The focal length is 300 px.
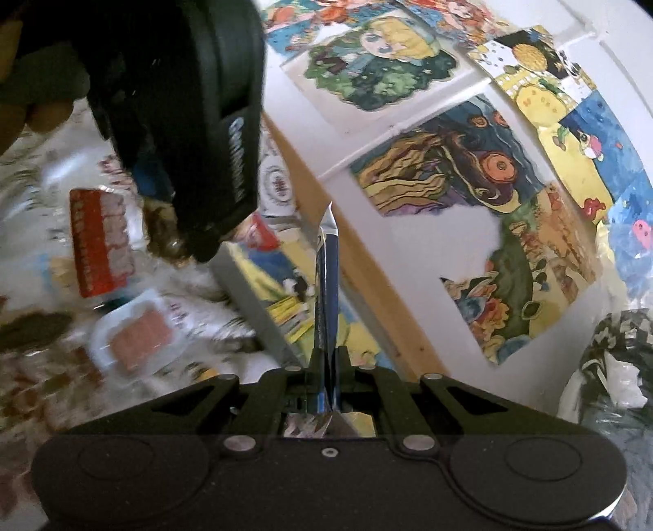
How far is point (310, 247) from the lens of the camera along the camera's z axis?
54.3cm

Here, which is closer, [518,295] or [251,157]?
[251,157]

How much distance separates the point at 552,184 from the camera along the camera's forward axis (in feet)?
1.727

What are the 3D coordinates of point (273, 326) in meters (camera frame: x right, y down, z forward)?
(-0.058, 0.046, 0.306)

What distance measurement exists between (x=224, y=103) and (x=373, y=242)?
0.549m

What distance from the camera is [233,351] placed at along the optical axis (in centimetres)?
29.6

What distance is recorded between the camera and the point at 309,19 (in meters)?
0.568

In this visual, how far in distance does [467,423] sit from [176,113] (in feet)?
0.339

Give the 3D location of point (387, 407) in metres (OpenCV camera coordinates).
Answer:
(0.014, 0.032, 0.072)

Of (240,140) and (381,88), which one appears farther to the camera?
(381,88)

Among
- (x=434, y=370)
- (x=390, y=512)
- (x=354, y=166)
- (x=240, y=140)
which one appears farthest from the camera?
(x=354, y=166)

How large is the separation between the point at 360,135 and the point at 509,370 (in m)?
0.600

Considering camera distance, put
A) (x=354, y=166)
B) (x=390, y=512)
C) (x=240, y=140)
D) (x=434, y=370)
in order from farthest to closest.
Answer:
(x=354, y=166)
(x=434, y=370)
(x=240, y=140)
(x=390, y=512)

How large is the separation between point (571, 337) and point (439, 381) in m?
0.706

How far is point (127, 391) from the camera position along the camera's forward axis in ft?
0.625

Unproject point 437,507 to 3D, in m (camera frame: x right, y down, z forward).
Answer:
(0.017, 0.036, 0.037)

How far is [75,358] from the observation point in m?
0.162

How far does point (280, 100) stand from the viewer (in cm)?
59.4

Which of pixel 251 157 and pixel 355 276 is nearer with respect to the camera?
pixel 251 157

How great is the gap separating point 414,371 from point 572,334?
1.363 feet

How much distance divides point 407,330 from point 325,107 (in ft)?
1.605

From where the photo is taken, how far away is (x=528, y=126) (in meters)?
0.519

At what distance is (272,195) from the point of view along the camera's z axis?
1.447 ft
